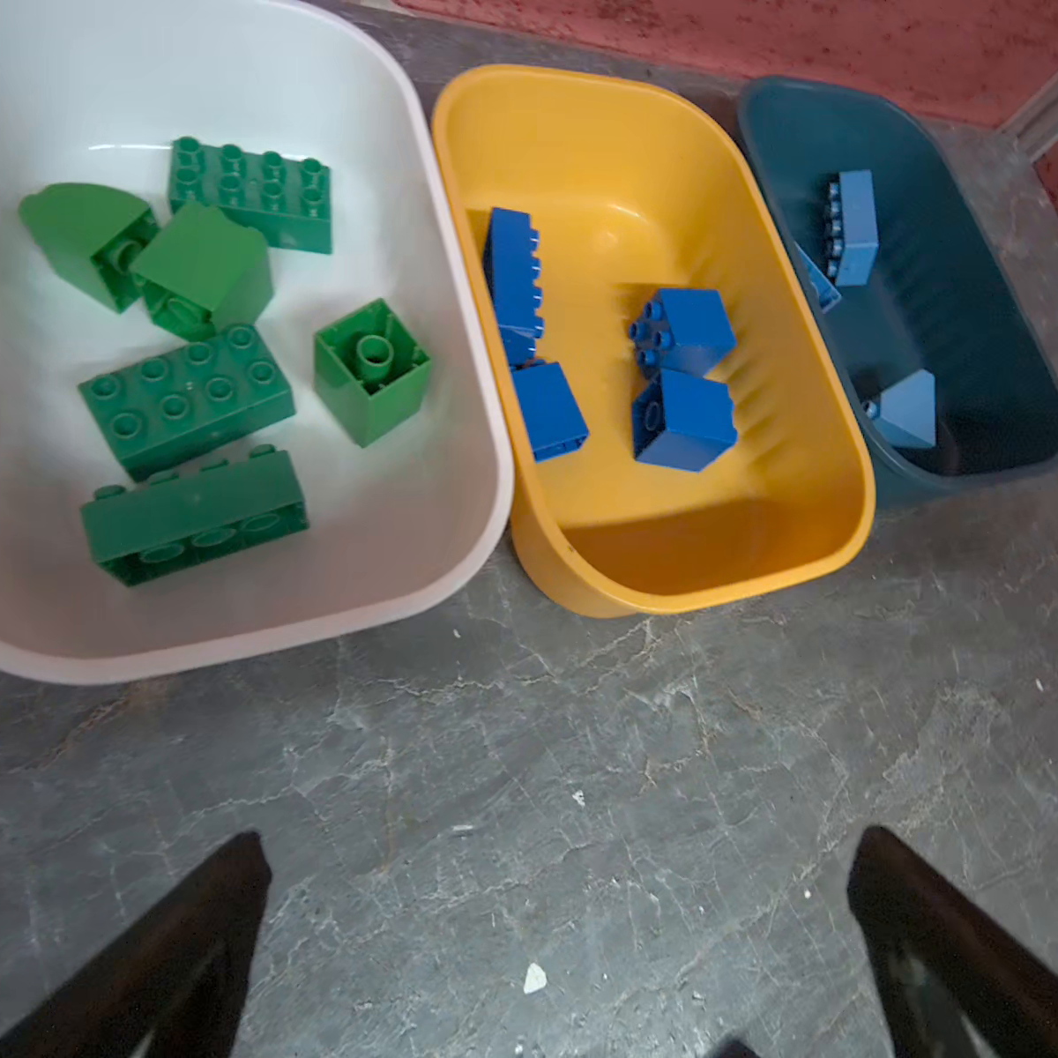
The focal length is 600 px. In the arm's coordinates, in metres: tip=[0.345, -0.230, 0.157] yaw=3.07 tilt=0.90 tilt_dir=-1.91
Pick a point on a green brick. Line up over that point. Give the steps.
Green brick: pixel (191, 398)
Spot straight below the gripper: (428, 826)
Gap right in the image ≈ -0.101 m
Gap up in the image ≈ 0.138 m
Image right, in the arm's axes = (cos(yaw), sin(yaw)) = (cos(3.07), sin(3.07)) = (-0.997, 0.072)
Image up, in the arm's axes = (-sin(yaw), cos(yaw)) = (-0.072, -0.997)
Move = gap right × image right + gap up × image up = -0.101 × (-0.997, 0.072) + 0.138 × (-0.072, -0.997) = (0.091, -0.145) m
Goal = tip + move = (0.345, -0.230) + (0.091, -0.145) = (0.436, -0.375) m
Distance to move = √(0.091² + (-0.145)²) = 0.171 m
Already lined up (within 0.02 m)? 0.171 ≥ 0.02, so no
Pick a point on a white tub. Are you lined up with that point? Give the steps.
White tub: pixel (39, 93)
Spot straight below the gripper: (428, 826)
Gap right in the image ≈ -0.171 m
Gap up in the image ≈ 0.242 m
Image right, in the arm's axes = (cos(yaw), sin(yaw)) = (cos(3.07), sin(3.07)) = (-0.997, 0.072)
Image up, in the arm's axes = (-sin(yaw), cos(yaw)) = (-0.072, -0.997)
Move = gap right × image right + gap up × image up = -0.171 × (-0.997, 0.072) + 0.242 × (-0.072, -0.997) = (0.153, -0.254) m
Goal = tip + move = (0.345, -0.230) + (0.153, -0.254) = (0.498, -0.484) m
Distance to move = √(0.153² + (-0.254)²) = 0.297 m
Lined up (within 0.02 m)? 0.297 ≥ 0.02, so no
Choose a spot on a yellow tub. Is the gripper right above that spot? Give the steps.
Yellow tub: pixel (627, 174)
Spot straight below the gripper: (428, 826)
Gap right in the image ≈ 0.082 m
Gap up in the image ≈ 0.309 m
Image right, in the arm's axes = (cos(yaw), sin(yaw)) = (cos(3.07), sin(3.07)) = (-0.997, 0.072)
Image up, in the arm's axes = (-sin(yaw), cos(yaw)) = (-0.072, -0.997)
Move = gap right × image right + gap up × image up = 0.082 × (-0.997, 0.072) + 0.309 × (-0.072, -0.997) = (-0.104, -0.302) m
Goal = tip + move = (0.345, -0.230) + (-0.104, -0.302) = (0.241, -0.532) m
Distance to move = √((-0.104)² + (-0.302)²) = 0.319 m
Lined up (within 0.02 m)? 0.319 ≥ 0.02, so no
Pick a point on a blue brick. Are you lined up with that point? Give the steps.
Blue brick: pixel (685, 409)
Spot straight below the gripper: (428, 826)
Gap right in the image ≈ 0.101 m
Gap up in the image ≈ 0.166 m
Image right, in the arm's axes = (cos(yaw), sin(yaw)) = (cos(3.07), sin(3.07)) = (-0.997, 0.072)
Image up, in the arm's axes = (-sin(yaw), cos(yaw)) = (-0.072, -0.997)
Move = gap right × image right + gap up × image up = 0.101 × (-0.997, 0.072) + 0.166 × (-0.072, -0.997) = (-0.113, -0.158) m
Goal = tip + move = (0.345, -0.230) + (-0.113, -0.158) = (0.232, -0.388) m
Distance to move = √((-0.113)² + (-0.158)²) = 0.194 m
Lined up (within 0.02 m)? 0.194 ≥ 0.02, so no
